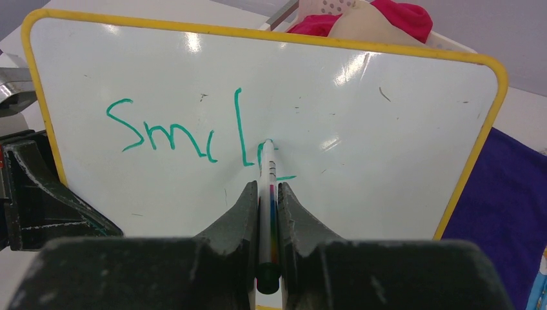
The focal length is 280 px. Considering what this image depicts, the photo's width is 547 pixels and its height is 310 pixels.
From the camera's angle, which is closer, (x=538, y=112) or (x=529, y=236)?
(x=529, y=236)

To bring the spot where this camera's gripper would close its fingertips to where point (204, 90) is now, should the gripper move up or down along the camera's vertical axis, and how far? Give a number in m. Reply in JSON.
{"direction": "up", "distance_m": 0.065}

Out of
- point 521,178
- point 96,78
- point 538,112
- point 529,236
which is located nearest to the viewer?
point 96,78

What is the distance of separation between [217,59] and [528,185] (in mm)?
451

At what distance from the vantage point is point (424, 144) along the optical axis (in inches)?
8.22

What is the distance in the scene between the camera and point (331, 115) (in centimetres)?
20.5

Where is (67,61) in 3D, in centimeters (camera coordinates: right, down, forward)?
(-15.1, -7.0, 20.4)

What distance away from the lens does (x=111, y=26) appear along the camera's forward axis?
0.193 meters

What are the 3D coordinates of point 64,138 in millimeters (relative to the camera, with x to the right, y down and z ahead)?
(-173, -15, 231)

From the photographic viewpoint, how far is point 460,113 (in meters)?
0.197

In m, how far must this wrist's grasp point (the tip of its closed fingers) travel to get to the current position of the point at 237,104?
0.084

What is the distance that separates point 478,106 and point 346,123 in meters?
0.091

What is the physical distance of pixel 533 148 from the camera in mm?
425

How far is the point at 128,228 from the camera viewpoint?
266 millimetres

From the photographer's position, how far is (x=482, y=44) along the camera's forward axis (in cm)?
46.1

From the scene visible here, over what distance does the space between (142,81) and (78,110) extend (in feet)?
0.204

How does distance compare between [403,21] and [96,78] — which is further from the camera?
[403,21]

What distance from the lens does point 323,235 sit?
0.262 feet

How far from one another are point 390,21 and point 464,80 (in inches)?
10.77

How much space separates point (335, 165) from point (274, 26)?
303 millimetres

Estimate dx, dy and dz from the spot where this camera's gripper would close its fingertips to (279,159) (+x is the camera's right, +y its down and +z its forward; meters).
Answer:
(0.008, -0.014, 0.074)

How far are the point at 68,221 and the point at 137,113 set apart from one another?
12.9 centimetres

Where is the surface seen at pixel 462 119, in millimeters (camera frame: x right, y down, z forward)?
(137, -26, 199)

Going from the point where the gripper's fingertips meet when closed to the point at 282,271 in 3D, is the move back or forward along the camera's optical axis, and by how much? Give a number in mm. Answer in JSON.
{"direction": "back", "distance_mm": 56}

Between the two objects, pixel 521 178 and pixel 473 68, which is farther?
pixel 521 178

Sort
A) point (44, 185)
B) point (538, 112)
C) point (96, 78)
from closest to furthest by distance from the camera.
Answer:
point (96, 78)
point (44, 185)
point (538, 112)

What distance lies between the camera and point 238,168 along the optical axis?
23.0cm
